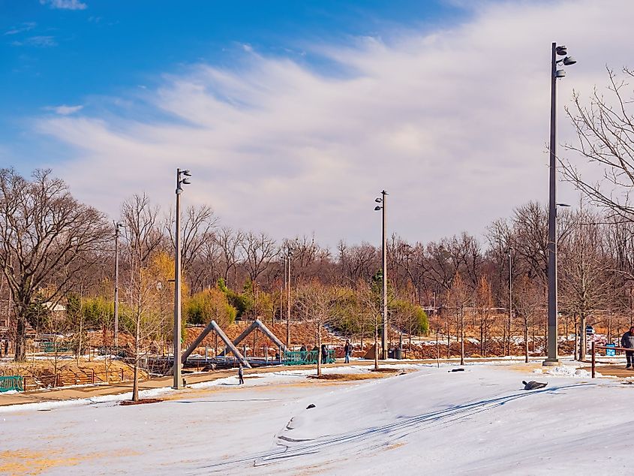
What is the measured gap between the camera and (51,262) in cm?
4597

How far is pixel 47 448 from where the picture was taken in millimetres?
16938

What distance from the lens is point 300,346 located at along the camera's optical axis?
183 feet

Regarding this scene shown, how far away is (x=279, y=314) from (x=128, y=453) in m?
59.0

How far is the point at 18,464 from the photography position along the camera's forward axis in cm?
1522

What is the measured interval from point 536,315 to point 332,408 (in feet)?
118

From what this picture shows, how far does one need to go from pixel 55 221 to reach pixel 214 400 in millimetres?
24404

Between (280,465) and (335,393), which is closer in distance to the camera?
(280,465)

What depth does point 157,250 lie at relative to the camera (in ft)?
255

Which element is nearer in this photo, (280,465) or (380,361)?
(280,465)

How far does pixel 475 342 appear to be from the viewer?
57.5 m

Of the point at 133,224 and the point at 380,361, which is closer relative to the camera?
the point at 380,361

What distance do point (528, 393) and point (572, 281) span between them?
26385mm

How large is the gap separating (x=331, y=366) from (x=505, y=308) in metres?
32.5

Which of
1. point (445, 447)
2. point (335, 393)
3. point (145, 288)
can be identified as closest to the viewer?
point (445, 447)

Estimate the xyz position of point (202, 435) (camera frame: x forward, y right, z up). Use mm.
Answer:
(18000, -2860, -4939)

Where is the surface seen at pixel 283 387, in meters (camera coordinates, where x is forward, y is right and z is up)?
(28.83, -1.36, -6.01)

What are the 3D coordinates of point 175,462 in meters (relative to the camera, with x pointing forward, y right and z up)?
(14.52, -2.85, -4.54)

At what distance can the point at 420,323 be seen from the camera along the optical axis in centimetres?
6100

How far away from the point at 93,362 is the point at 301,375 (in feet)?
46.6

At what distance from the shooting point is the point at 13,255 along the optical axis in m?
46.0

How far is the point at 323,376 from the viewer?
32.2 m

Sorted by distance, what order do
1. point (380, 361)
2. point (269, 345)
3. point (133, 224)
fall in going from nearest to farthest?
point (380, 361) < point (269, 345) < point (133, 224)
